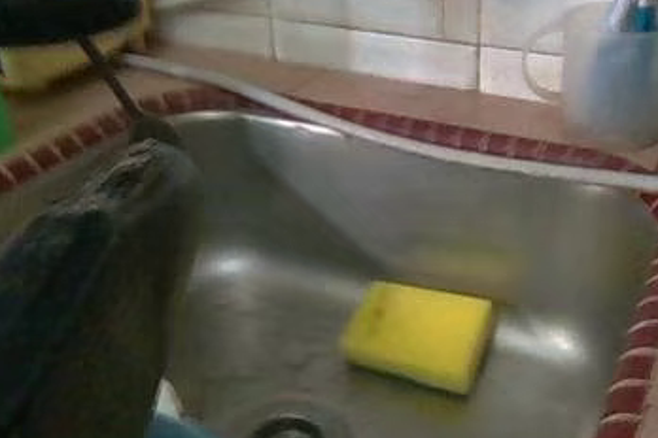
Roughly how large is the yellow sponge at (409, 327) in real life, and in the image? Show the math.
True size ≈ 9.7 cm
Edge pixels: (357, 312), (483, 350)
Apparent size = √((483 - 357)² + (350 - 312)²) = 132 px
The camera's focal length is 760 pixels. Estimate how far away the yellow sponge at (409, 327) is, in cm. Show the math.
Depth = focal length × true size / apparent size = 760 × 9.7 / 132 = 55.8 cm
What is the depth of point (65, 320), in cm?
6.3
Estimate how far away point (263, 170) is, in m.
0.607
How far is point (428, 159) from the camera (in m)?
0.526
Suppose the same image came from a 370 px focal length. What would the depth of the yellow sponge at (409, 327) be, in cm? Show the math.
Depth = focal length × true size / apparent size = 370 × 9.7 / 132 = 27.2 cm
